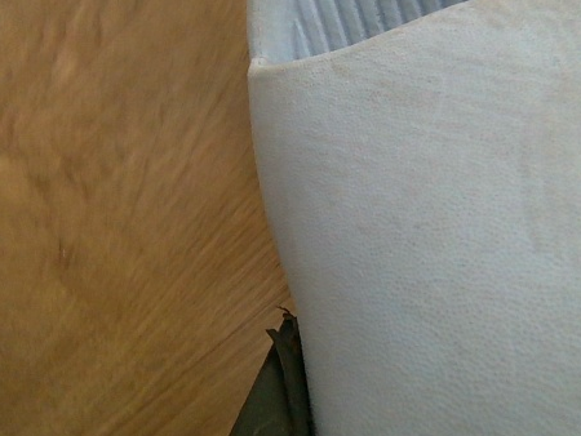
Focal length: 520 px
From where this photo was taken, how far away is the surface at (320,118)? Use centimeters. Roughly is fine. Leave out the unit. 7
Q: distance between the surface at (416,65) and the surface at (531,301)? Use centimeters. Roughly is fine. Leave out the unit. 3
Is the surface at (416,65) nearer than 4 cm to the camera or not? no
